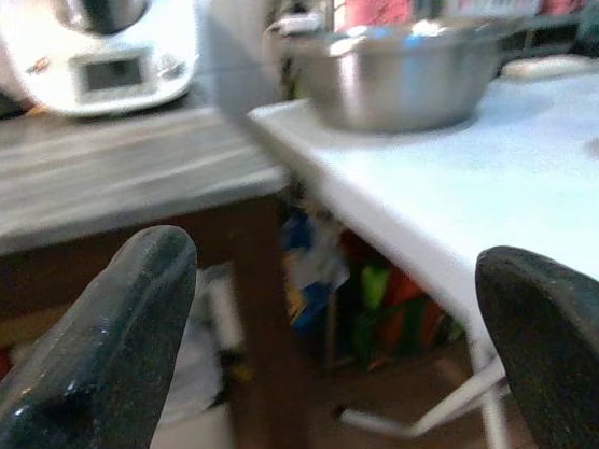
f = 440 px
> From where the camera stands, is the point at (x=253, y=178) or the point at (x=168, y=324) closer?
point at (x=168, y=324)
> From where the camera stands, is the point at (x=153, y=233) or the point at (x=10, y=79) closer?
point at (x=153, y=233)
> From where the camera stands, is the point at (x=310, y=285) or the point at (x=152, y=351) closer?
point at (x=152, y=351)
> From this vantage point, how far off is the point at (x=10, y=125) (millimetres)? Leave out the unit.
763
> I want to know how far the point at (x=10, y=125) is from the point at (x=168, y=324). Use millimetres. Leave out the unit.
851
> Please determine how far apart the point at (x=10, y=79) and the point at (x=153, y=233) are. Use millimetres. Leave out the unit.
964
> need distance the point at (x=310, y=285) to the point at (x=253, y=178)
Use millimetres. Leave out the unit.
466
